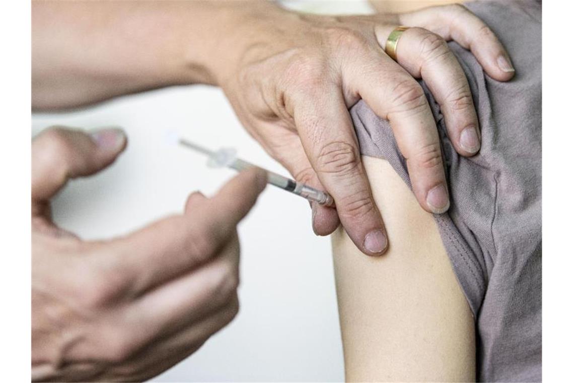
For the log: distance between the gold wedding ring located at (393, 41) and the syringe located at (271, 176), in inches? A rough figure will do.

5

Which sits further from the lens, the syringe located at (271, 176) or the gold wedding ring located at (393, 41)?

gold wedding ring

